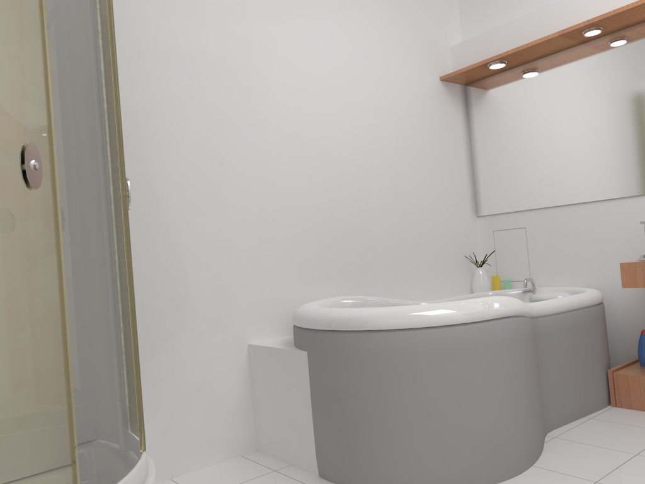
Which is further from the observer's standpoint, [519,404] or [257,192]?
[257,192]

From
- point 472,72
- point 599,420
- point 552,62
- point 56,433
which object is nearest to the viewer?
point 56,433

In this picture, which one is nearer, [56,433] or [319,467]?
[56,433]

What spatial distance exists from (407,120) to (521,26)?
846 mm

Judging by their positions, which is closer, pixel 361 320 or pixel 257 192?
pixel 361 320

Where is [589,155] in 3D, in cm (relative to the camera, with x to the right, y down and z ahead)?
(150, -49, 314)

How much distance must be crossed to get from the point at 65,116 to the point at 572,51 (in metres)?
2.69

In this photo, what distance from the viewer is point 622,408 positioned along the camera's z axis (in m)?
2.73

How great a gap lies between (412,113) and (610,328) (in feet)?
5.48

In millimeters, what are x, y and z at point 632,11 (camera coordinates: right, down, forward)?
(1511, -1127, 2726)

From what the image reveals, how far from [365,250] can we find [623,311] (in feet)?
4.73

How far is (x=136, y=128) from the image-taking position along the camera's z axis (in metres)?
2.31

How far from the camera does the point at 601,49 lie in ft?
10.0

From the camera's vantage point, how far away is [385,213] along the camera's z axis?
3.19 meters

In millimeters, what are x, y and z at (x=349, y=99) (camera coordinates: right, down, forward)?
(148, -783, 3081)

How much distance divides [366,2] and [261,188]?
1360mm

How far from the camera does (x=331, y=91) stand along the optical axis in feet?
9.85

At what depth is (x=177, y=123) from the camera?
243 cm

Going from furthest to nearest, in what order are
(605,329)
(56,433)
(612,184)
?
(612,184) → (605,329) → (56,433)

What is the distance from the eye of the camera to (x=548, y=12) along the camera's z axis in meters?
3.15

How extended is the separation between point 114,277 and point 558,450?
1.85m

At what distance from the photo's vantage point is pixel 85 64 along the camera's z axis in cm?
208

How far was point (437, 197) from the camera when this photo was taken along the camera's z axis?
11.5 ft
